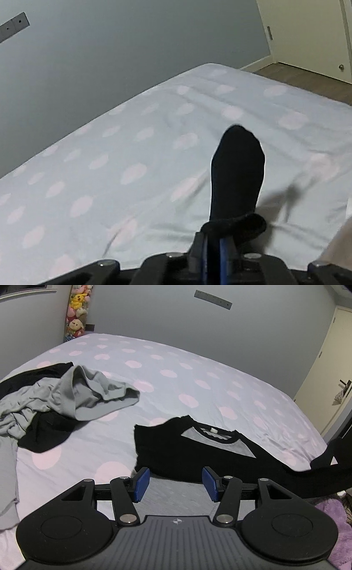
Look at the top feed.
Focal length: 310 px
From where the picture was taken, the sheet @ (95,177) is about 79.2 centimetres away.
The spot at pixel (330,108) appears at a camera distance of 66.0 centimetres.
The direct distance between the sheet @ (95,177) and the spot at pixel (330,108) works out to 59.9 centimetres.
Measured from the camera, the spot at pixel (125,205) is 64.2 centimetres away.
